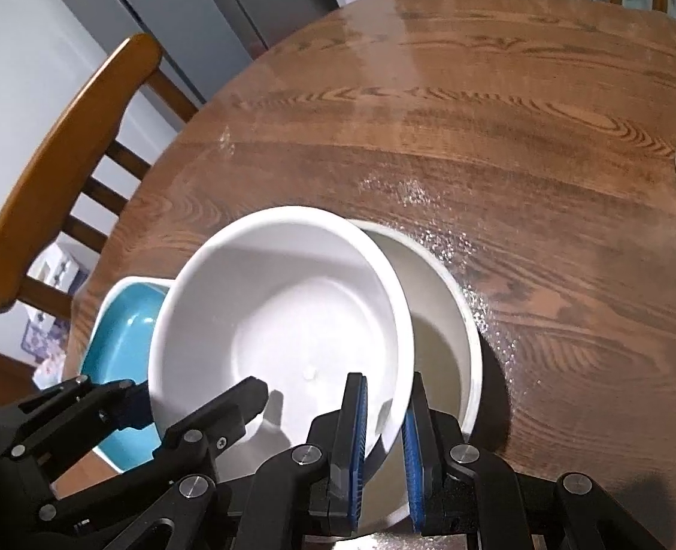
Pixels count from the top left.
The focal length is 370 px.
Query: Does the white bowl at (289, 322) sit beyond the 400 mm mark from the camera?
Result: Nope
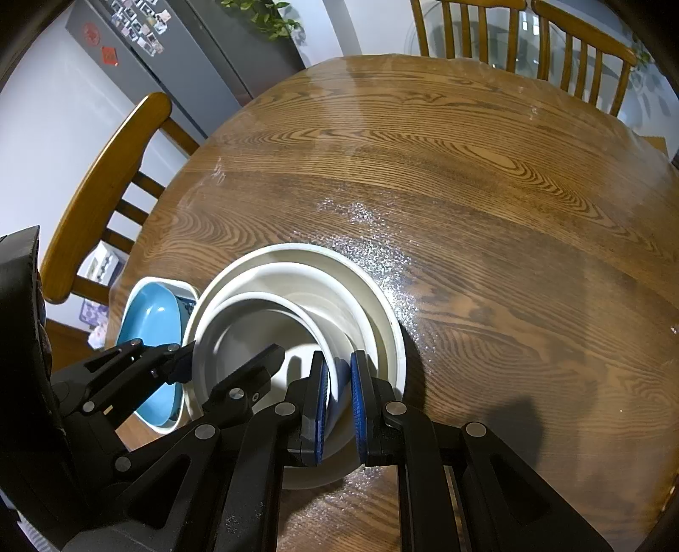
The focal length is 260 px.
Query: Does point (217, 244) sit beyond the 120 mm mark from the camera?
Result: Yep
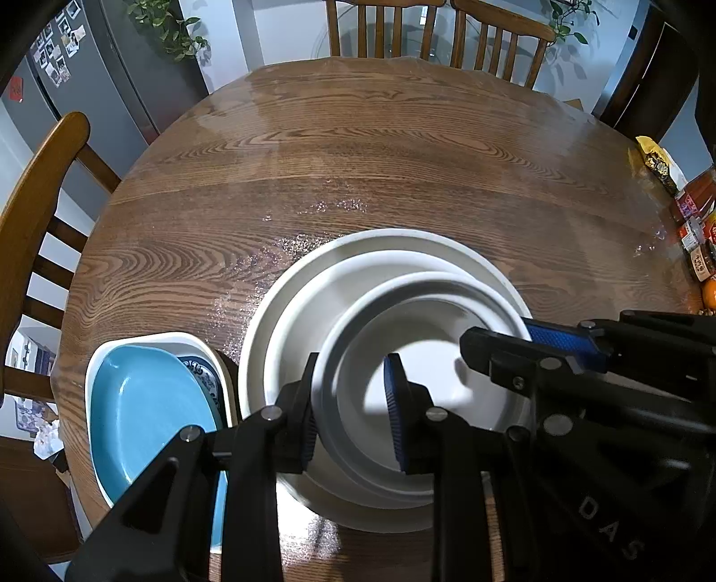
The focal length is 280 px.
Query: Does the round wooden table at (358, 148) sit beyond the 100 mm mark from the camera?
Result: Yep
